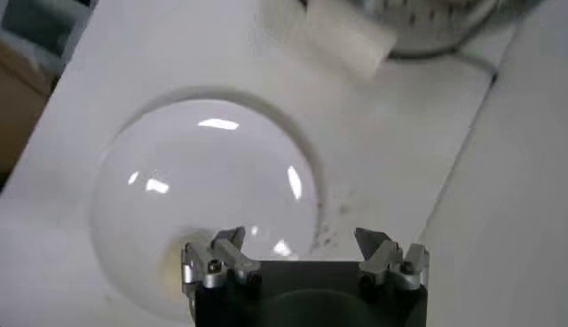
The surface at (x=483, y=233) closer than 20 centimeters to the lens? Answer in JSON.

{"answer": false}

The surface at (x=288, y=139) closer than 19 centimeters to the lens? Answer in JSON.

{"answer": false}

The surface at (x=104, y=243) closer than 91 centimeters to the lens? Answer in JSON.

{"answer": true}

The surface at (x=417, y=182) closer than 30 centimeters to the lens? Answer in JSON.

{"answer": false}

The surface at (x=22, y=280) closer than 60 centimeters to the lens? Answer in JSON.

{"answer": true}

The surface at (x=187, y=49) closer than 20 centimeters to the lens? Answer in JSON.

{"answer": false}

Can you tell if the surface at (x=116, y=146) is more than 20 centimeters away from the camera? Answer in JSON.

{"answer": true}

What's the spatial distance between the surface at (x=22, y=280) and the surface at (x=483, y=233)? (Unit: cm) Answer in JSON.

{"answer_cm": 64.1}

